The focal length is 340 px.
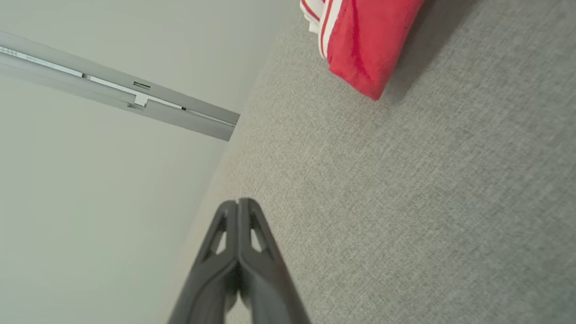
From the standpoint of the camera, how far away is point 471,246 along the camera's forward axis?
0.489ft

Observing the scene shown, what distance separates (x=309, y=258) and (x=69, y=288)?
92.1 centimetres

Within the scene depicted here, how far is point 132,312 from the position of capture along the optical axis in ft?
3.180

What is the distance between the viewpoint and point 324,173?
0.235m

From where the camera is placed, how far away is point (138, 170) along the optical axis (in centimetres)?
75.5

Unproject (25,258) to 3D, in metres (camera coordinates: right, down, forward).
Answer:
(-0.659, 0.243, 0.747)

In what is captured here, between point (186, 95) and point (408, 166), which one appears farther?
point (186, 95)

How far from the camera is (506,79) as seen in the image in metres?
0.156

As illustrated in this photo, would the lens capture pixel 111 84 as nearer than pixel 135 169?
Yes

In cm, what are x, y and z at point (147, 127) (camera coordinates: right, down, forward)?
(-30.6, -7.8, 71.5)

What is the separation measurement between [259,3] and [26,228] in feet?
2.416

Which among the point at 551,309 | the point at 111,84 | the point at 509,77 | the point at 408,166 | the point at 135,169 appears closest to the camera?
the point at 551,309

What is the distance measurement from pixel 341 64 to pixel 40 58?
63.8 cm

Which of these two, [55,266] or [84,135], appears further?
[55,266]

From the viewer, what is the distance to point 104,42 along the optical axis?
2.003ft

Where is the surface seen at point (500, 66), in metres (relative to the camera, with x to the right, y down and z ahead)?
(0.088, -0.040, 0.160)

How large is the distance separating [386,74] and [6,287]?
41.27 inches

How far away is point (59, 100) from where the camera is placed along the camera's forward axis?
0.619m

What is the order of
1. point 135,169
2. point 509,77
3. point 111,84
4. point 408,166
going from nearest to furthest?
point 509,77, point 408,166, point 111,84, point 135,169

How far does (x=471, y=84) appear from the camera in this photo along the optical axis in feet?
0.551

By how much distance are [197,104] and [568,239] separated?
0.705 metres

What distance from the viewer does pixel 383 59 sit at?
0.179m

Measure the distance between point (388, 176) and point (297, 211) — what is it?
0.078 meters
